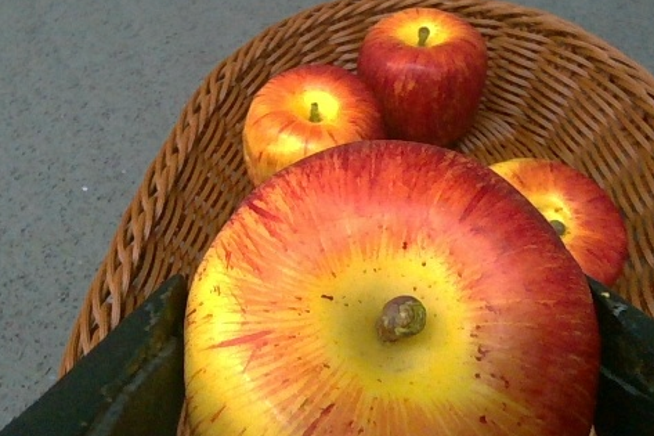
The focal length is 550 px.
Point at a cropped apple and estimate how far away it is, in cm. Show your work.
Pixel: (584, 213)
Edge pixels: (529, 158), (624, 264)
Size in pixels = √((624 - 529)² + (264 - 158)²) = 142 px
Physical size ≈ 5.3 cm
Distance = focal length · physical size / size in pixels = 550 · 5.3 / 142 = 20.5 cm
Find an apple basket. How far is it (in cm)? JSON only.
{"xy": [567, 98], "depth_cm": 29.9}
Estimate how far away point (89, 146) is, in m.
0.352
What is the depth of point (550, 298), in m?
0.079
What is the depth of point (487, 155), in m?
0.310
